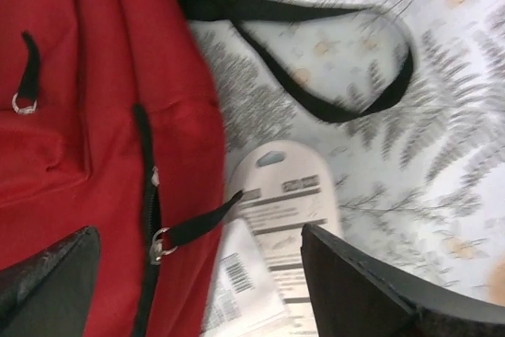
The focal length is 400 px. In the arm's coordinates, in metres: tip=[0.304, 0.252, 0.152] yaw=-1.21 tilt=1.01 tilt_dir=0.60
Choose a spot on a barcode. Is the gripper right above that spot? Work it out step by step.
Barcode: pixel (234, 267)
Going straight down, the gripper lands at: (267, 227)
Offset right in the image ≈ -0.025 m
Offset up in the image ≈ -0.027 m
Image right, in the arm's axes = (cos(yaw), sin(yaw)) = (cos(-1.21), sin(-1.21)) = (0.353, -0.936)
Image up, in the arm's axes = (-sin(yaw), cos(yaw)) = (0.936, 0.353)
Move = offset right * image right + offset up * image up = -0.025 * (0.353, -0.936) + (-0.027) * (0.936, 0.353) = (-0.034, 0.014) m
Goal = tip + move = (0.304, 0.252) + (-0.034, 0.014) = (0.270, 0.266) m
Length of the move = sqrt((-0.034)^2 + 0.014^2) = 0.037 m
Lined up (within 0.02 m)? 0.037 >= 0.02, so no
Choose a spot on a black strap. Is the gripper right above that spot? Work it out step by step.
Black strap: pixel (204, 5)
Going straight down, the gripper lands at: (267, 227)
Offset right in the image ≈ -0.049 m
Offset up in the image ≈ 0.173 m
Image right, in the arm's axes = (cos(yaw), sin(yaw)) = (cos(-1.21), sin(-1.21)) = (0.353, -0.936)
Image up, in the arm's axes = (-sin(yaw), cos(yaw)) = (0.936, 0.353)
Move = offset right * image right + offset up * image up = -0.049 * (0.353, -0.936) + 0.173 * (0.936, 0.353) = (0.145, 0.107) m
Goal = tip + move = (0.304, 0.252) + (0.145, 0.107) = (0.449, 0.359) m
Length of the move = sqrt(0.145^2 + 0.107^2) = 0.180 m
Lined up (within 0.02 m)? 0.180 >= 0.02, so no
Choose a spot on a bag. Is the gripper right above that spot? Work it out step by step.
Bag: pixel (15, 121)
Going straight down, the gripper lands at: (267, 227)
Offset right in the image ≈ -0.120 m
Offset up in the image ≈ 0.060 m
Image right, in the arm's axes = (cos(yaw), sin(yaw)) = (cos(-1.21), sin(-1.21)) = (0.353, -0.936)
Image up, in the arm's axes = (-sin(yaw), cos(yaw)) = (0.936, 0.353)
Move = offset right * image right + offset up * image up = -0.120 * (0.353, -0.936) + 0.060 * (0.936, 0.353) = (0.014, 0.134) m
Goal = tip + move = (0.304, 0.252) + (0.014, 0.134) = (0.318, 0.386) m
Length of the move = sqrt(0.014^2 + 0.134^2) = 0.135 m
Lined up (within 0.02 m)? 0.135 >= 0.02, so no
